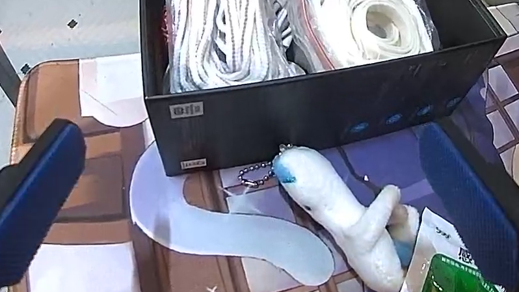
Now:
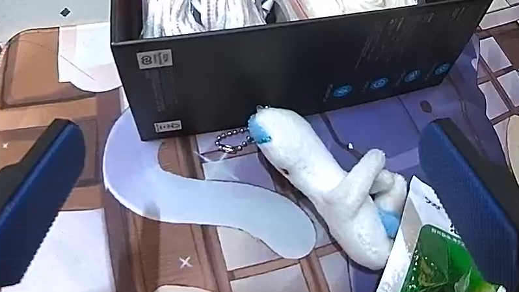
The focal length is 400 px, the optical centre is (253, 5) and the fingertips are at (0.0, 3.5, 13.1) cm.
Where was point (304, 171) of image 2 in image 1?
[325, 208]
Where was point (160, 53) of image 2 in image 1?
[192, 105]
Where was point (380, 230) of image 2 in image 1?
[395, 261]
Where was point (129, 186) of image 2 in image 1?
[156, 221]
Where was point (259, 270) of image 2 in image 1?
out of view
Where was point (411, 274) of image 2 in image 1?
out of view
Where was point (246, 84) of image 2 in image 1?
[270, 126]
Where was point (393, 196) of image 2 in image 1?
[406, 228]
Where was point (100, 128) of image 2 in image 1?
[125, 164]
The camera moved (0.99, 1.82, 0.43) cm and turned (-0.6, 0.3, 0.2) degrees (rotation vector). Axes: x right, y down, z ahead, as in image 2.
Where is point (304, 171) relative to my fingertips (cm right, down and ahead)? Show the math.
Match in image 1: (325, 208)
Lens distortion: too large to triangulate
Estimated depth ≈ 15.0 cm
Right of the camera ≈ 2.0 cm
Down from the camera ≈ 6.6 cm
From the fingertips = (right, down, depth) − fingertips = (2.0, 6.6, 15.0) − (0.0, 3.5, 13.1) = (2.0, 3.1, 1.9) cm
Between the fingers? no
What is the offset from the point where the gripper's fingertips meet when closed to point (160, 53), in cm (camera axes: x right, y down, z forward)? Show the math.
Match in image 1: (192, 105)
Lens distortion: small
Without the rotation = (192, 105) rotated by (0.6, -0.3, -0.2) degrees = (190, 101)
Disparity in y = 101 − 53 = 48 px
Pixels from centre = 101 − 5 = 96 px
Depth = (focal length × move down − pixels from centre × move ahead) / disparity = (400 × 1.82 − 96 × 0.43) / 48 = (728 − 41.28) / 48 = 686.72 / 48 = 14.3 cm
Right of the camera = (x − centre x) × depth / focal length = (160 − 253) × 14.3 / 400 = -3.3 cm
Down from the camera = (y − centre y) × depth / focal length = (53 − 5) × 14.3 / 400 = 1.7 cm
From the fingertips = (right, down, depth) − fingertips = (-3.3, 1.7, 14.3) − (0.0, 3.5, 13.1) = (-3.3, -1.8, 1.2) cm
Between the fingers? no
